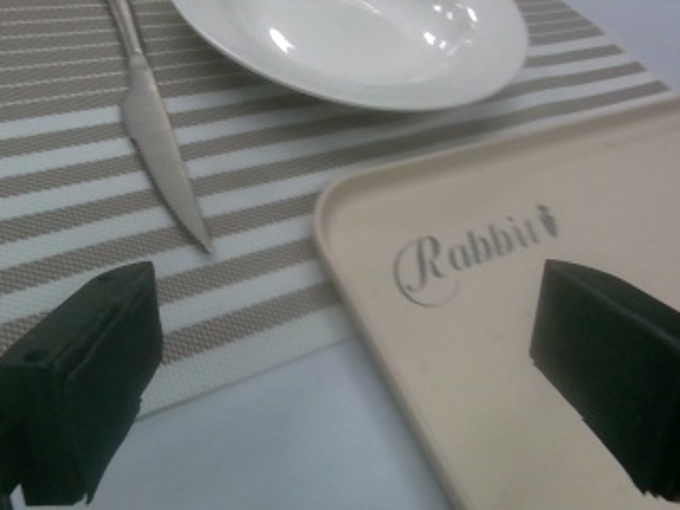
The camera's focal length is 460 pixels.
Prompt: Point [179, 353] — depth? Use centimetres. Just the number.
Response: 16

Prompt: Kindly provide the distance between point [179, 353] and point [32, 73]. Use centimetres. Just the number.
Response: 17

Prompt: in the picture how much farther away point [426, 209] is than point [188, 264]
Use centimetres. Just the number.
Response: 4

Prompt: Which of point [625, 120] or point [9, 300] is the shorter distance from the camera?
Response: point [9, 300]

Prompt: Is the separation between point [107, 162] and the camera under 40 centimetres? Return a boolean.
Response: true

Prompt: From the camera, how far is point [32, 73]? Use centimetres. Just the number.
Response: 21

